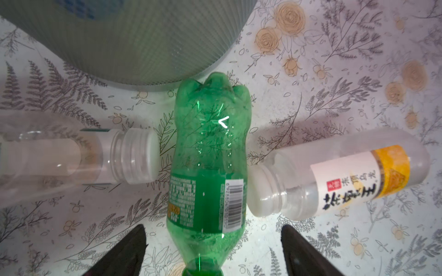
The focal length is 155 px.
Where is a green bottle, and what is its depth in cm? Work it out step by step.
Position in the image: (208, 147)
Endpoints: (170, 171), (247, 176)
Apparent span = √((247 - 170)² + (176 - 171)²) = 77 px
True span ≈ 5.4 cm
Distance from the camera = focal length × true span / apparent span = 155 × 5.4 / 77 = 10.9 cm
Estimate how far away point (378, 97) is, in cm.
19.2
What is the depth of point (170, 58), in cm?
10.6
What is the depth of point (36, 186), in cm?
9.6
